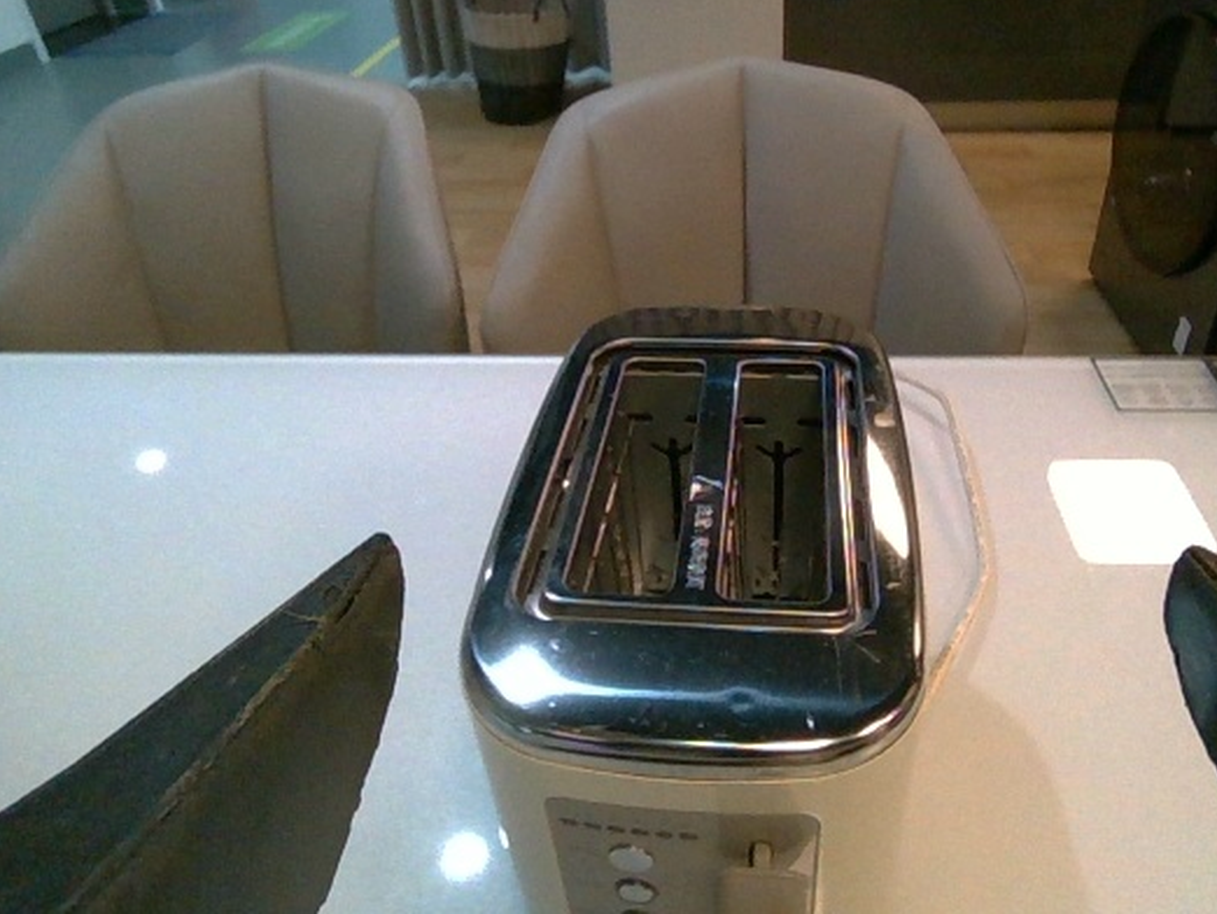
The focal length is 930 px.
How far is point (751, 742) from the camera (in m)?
0.264
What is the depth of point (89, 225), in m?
0.926
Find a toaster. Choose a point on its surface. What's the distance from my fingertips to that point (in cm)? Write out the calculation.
Where the fingertips would meet: pixel (779, 574), depth: about 10.0 cm
Toaster: pixel (693, 635), depth: about 29.5 cm
Ahead = object depth - fingertip depth = 29.5 - 10.0 = 19.5 cm
Right of the fingertips: about -1.2 cm
Down from the fingertips: about 6.3 cm
Total distance = sqrt(ahead^2 + right^2 + down^2) = sqrt(19.5^2 + (-1.2)^2 + 6.3^2) = 20.5 cm
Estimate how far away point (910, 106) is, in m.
0.895
